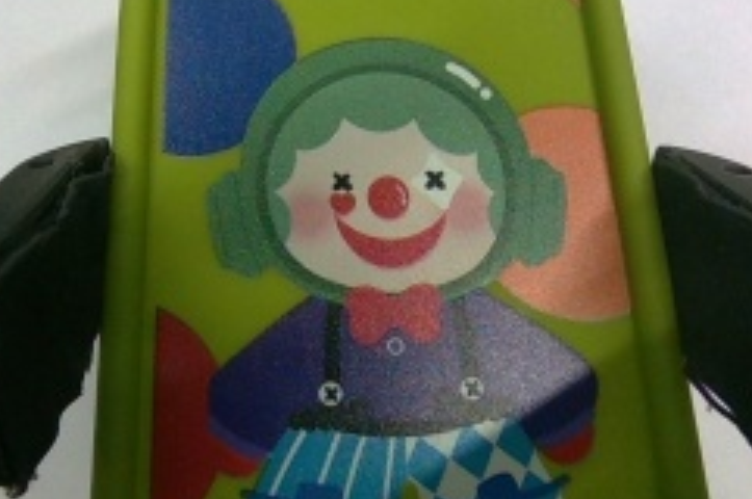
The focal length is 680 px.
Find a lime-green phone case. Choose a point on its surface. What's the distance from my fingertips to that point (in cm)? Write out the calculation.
Where the fingertips would meet: at (373, 205), depth ≈ 11.4 cm
Lime-green phone case: at (391, 366), depth ≈ 7.9 cm
Ahead = object depth - fingertip depth = 7.9 - 11.4 = -3.5 cm
Right of the fingertips ≈ -0.1 cm
Down from the fingertips ≈ 1.7 cm
Distance = sqrt(ahead^2 + right^2 + down^2) = sqrt((-3.5)^2 + (-0.1)^2 + 1.7^2) = 3.9 cm
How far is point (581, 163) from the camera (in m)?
0.086
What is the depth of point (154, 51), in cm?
9.0
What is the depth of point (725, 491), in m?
0.142
